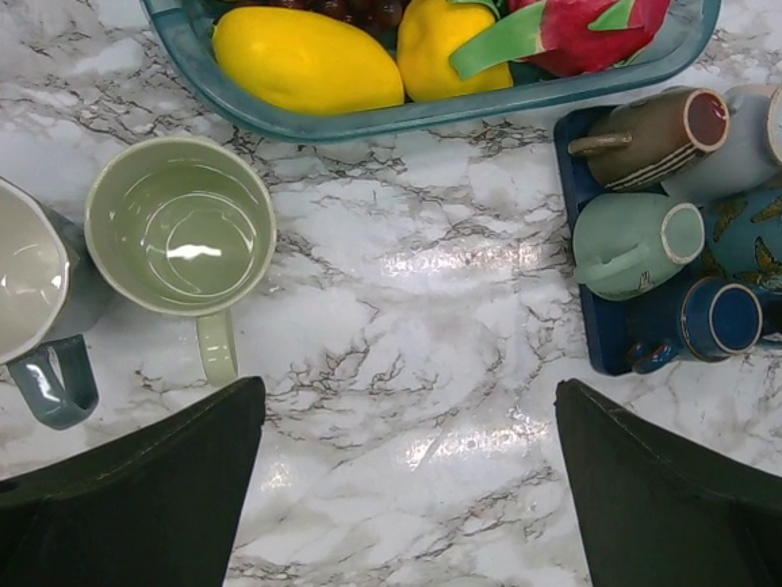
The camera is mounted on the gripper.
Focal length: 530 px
width of the pale green mug located at 636,238 in scene (cm) ... 9.1
